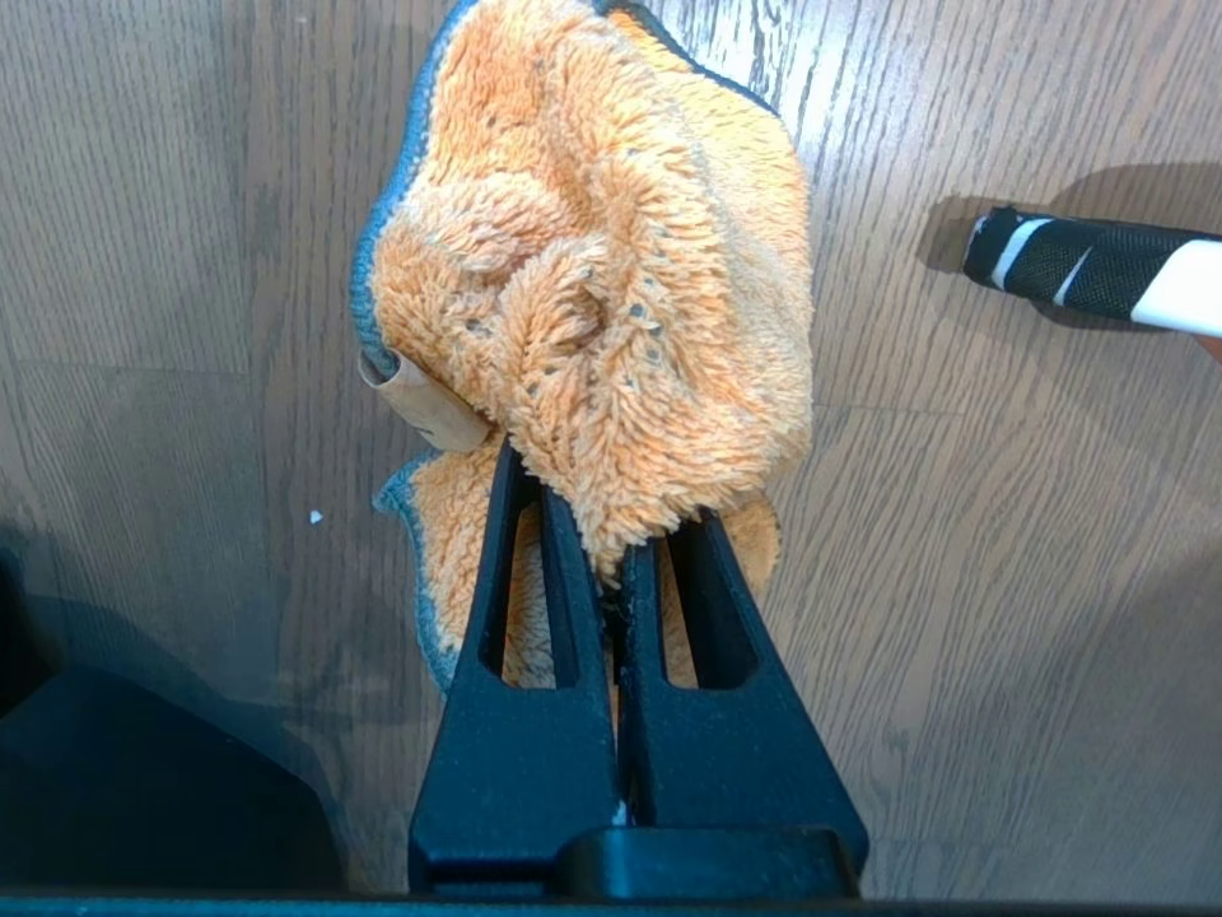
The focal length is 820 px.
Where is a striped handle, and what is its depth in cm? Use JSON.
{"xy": [1078, 265], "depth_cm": 31.3}
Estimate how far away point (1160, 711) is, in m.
0.505
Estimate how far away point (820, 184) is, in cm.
38.4
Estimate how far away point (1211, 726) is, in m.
0.509
